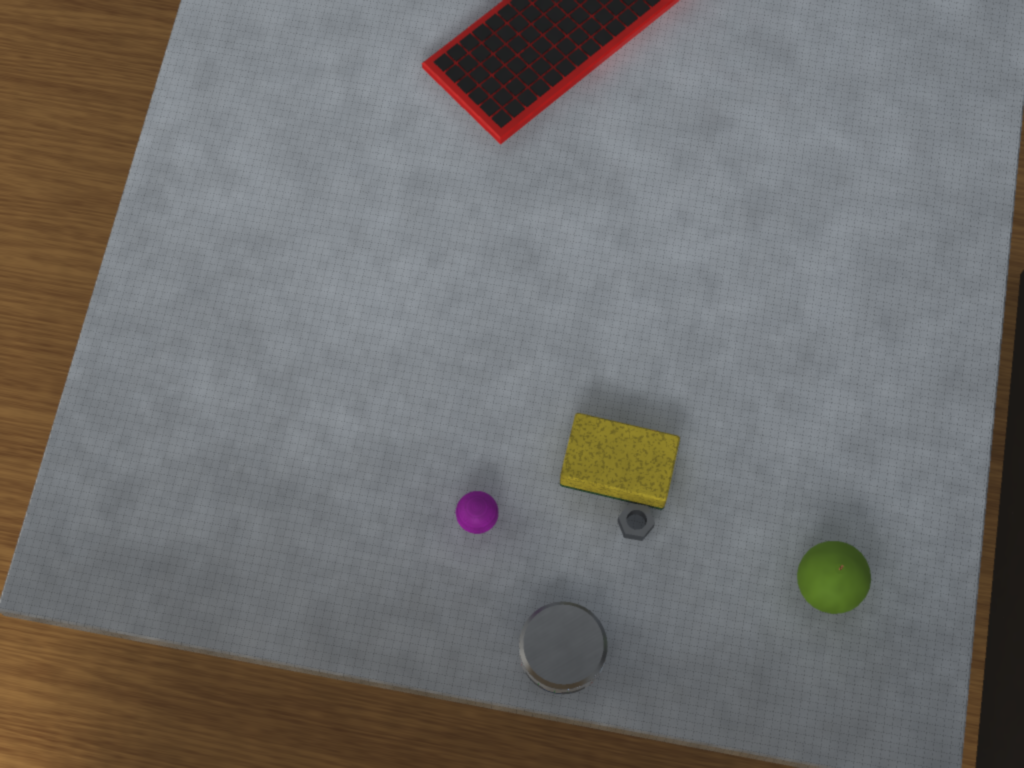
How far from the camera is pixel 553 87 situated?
6.014 feet

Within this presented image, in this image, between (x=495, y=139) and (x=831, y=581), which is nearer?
(x=831, y=581)

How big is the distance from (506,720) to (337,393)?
93.7 centimetres

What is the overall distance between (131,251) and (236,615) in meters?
0.42

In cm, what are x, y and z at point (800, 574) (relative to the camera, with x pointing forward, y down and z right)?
(161.4, 18.4, 27.9)

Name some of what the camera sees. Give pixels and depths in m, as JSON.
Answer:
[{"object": "can", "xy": [562, 647], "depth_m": 1.596}, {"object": "sponge", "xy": [619, 461], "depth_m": 1.661}]

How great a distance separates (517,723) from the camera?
249.9 centimetres

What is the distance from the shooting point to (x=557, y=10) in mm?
1864

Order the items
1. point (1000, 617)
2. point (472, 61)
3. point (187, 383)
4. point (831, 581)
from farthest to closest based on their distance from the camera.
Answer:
point (1000, 617)
point (472, 61)
point (187, 383)
point (831, 581)

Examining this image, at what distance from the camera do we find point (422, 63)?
184.6 cm

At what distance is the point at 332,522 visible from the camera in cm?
167.5

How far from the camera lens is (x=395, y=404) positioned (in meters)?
1.72

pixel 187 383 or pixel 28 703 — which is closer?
pixel 187 383

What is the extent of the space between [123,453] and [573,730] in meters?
1.03

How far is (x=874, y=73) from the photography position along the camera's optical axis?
185.6cm

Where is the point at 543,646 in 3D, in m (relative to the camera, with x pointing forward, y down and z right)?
(1.596, 0.251, 0.030)

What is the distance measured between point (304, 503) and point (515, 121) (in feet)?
1.57

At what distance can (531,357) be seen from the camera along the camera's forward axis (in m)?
1.74
